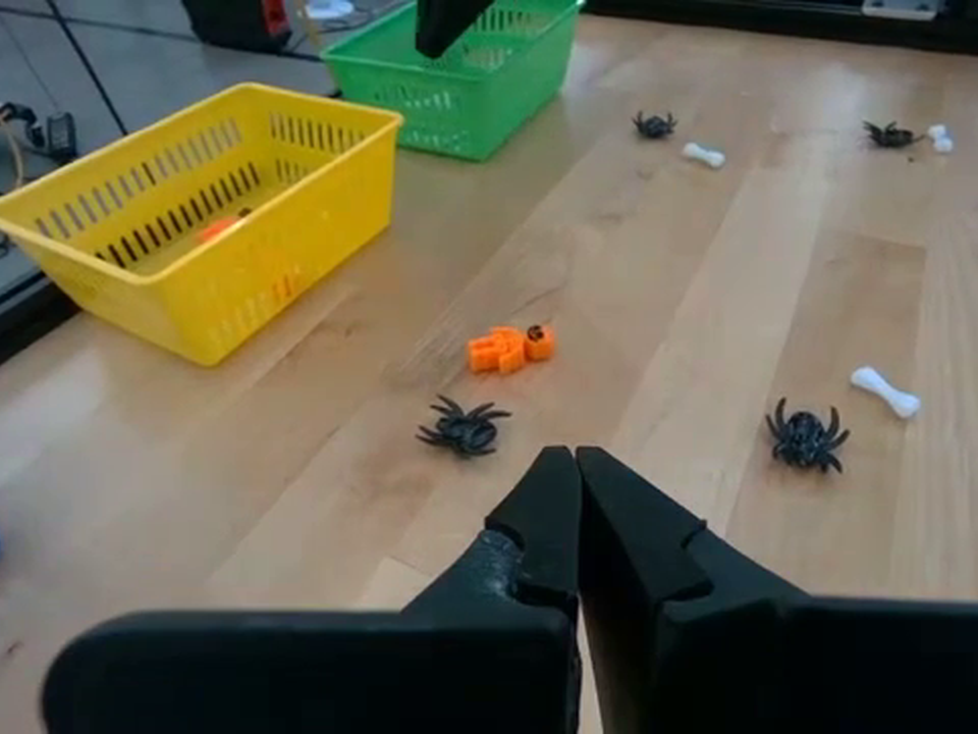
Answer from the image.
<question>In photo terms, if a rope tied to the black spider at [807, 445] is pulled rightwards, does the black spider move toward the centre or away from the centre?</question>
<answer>away from the centre</answer>
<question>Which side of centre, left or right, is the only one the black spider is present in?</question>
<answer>right</answer>
